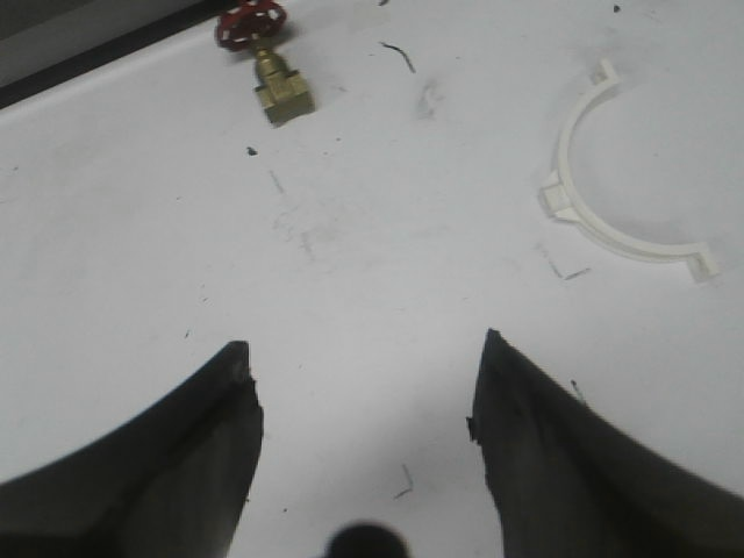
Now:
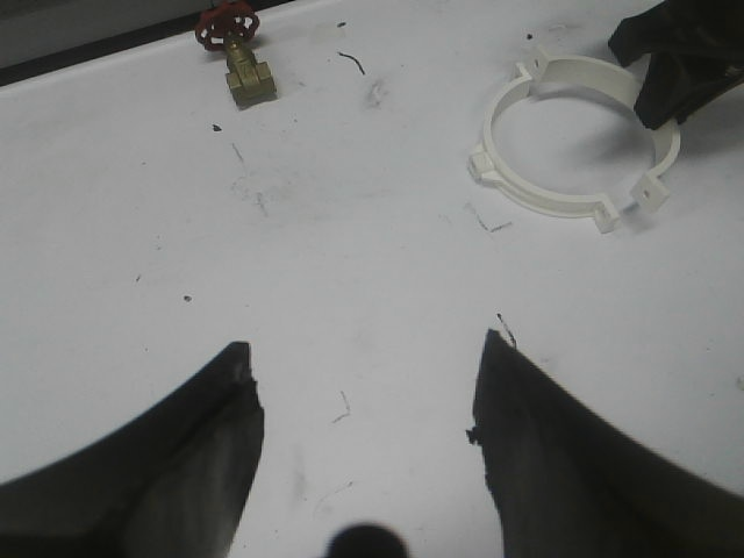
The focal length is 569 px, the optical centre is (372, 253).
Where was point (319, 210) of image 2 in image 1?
[369, 255]
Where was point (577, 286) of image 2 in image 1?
[663, 348]
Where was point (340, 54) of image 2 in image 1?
[384, 45]
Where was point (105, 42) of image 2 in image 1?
[116, 41]
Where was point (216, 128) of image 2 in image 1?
[251, 151]
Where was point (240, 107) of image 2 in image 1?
[275, 123]
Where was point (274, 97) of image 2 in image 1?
[312, 109]
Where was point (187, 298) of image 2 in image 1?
hidden
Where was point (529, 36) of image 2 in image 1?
[616, 8]
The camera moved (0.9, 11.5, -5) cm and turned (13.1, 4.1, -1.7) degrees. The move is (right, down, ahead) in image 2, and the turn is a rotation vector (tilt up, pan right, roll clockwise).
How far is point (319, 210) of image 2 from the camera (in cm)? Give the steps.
Same point in image 1: (369, 255)
Lens distortion: small
Without the rotation = (369, 255) rotated by (-13.1, -4.1, 1.7) degrees = (325, 387)
Parallax in y = 387 - 210 = 177 px
Pixels from centre = 387 - 253 = 134 px
Depth = (focal length * move down - pixels from centre * move ahead) / parallax = (569 * 11.5 - 134 * (-5)) / 177 = (6543.5 - (-670)) / 177 = 7213.5 / 177 = 40.8 cm
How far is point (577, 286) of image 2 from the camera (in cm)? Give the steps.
Same point in image 1: (663, 348)
Lens distortion: small
Without the rotation = (663, 348) rotated by (-13.1, -4.1, 1.7) degrees = (626, 492)
Parallax in y = 492 - 286 = 206 px
Pixels from centre = 492 - 253 = 239 px
Depth = (focal length * move down - pixels from centre * move ahead) / parallax = (569 * 11.5 - 239 * (-5)) / 206 = (6543.5 - (-1195)) / 206 = 7738.5 / 206 = 37.6 cm
